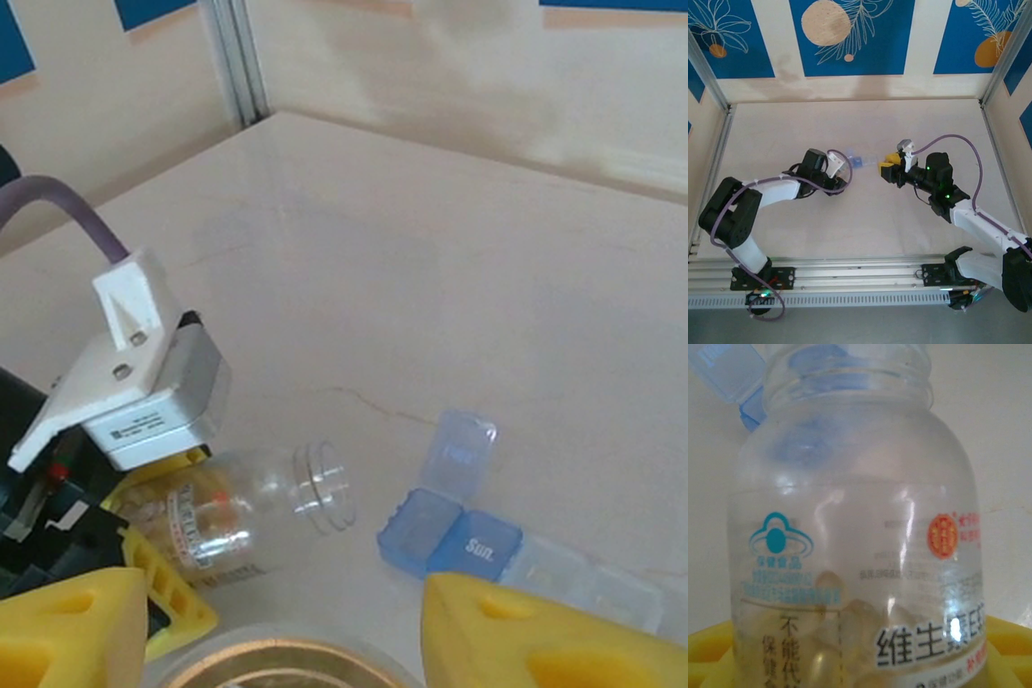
### what depth is the flat rectangular plastic pill box @ (523, 557) at
No need to be exact. Say it as you would aloud.
Three hundred eight millimetres.

### what depth is the surface at (512, 401) at
No need to be exact. Say it as you would aloud.
Four hundred twelve millimetres.

### what depth is the surface at (681, 628) at
No need to be exact. Say it as you would aloud.
Two hundred ninety-nine millimetres.

### what depth is the surface at (239, 683) at
No need to be exact. Say it as you would aloud.
Eighty-nine millimetres.

